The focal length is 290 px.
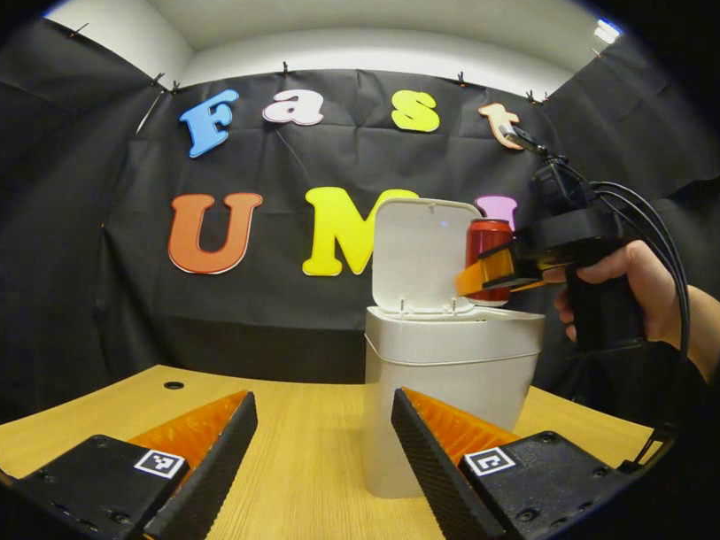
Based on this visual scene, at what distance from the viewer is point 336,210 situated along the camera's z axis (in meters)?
0.813

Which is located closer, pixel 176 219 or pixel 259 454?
pixel 259 454

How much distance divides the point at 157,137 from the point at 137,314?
2.399 feet

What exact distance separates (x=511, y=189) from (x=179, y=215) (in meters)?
1.104

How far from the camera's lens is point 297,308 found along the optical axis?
75.1cm

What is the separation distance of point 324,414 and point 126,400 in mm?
421

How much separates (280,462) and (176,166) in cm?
99.4

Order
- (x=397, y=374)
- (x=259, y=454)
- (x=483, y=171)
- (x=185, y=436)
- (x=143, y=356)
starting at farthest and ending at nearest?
(x=483, y=171) → (x=143, y=356) → (x=259, y=454) → (x=397, y=374) → (x=185, y=436)

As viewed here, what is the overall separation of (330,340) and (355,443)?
37.4cm

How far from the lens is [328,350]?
736mm

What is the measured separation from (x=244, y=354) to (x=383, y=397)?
1.932 feet

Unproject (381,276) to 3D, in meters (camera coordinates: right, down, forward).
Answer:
(0.032, 0.011, 0.420)

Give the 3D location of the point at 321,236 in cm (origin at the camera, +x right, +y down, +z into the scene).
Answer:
(-10.8, -10.9, 80.0)

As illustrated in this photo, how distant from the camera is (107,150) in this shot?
581 millimetres

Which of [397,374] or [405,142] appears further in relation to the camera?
[405,142]

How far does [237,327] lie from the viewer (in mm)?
712

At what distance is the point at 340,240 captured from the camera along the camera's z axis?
804mm

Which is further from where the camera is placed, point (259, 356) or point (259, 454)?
point (259, 356)

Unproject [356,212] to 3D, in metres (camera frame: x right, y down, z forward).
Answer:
(-0.008, -0.194, 0.819)

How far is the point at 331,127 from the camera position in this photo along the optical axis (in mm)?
853

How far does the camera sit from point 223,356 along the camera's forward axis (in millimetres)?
696

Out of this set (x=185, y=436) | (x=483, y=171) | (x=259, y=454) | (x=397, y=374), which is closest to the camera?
(x=185, y=436)

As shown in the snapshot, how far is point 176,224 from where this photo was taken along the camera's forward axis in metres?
0.731
